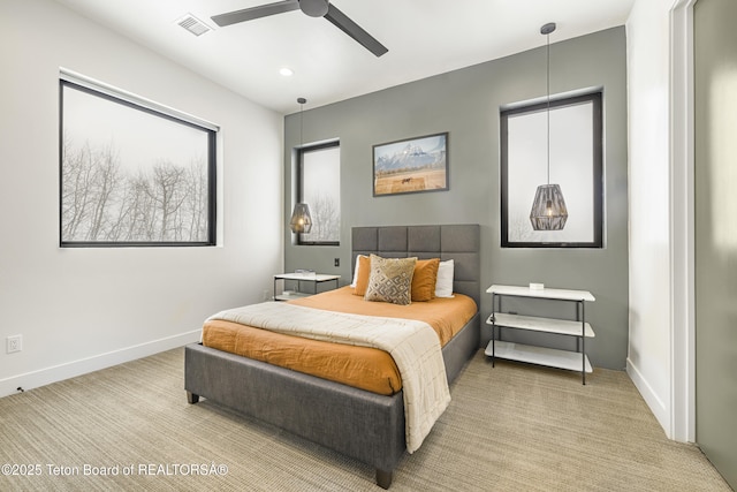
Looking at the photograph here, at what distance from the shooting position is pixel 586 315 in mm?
2910

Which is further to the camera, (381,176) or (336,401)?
(381,176)

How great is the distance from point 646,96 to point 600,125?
27.7 inches

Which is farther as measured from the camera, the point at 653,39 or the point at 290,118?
the point at 290,118

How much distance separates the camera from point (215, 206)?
399cm

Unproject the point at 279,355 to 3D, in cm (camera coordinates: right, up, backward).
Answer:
(-52, -64, -187)

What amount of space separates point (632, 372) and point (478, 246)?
1.62m

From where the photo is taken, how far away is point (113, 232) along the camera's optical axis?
307cm

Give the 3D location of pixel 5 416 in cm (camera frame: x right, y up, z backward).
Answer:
(-236, -111, -207)

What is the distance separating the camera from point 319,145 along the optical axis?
4.68 meters

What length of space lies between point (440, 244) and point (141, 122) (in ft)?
11.1

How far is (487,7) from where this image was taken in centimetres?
261

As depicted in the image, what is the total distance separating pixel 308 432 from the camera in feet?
5.60

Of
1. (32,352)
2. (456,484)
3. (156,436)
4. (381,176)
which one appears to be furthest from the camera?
(381,176)

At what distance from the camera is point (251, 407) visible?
76.3 inches

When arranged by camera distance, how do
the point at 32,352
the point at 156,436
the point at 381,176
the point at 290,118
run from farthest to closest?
1. the point at 290,118
2. the point at 381,176
3. the point at 32,352
4. the point at 156,436

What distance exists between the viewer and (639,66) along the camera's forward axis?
245 centimetres

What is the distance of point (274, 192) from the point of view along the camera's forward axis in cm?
471

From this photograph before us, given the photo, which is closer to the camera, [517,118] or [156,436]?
[156,436]

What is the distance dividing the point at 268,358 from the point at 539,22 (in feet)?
11.3

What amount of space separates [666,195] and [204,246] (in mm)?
4289

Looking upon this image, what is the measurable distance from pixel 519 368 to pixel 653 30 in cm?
271

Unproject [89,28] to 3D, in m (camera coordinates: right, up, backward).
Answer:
(-2.43, 1.89, -2.77)
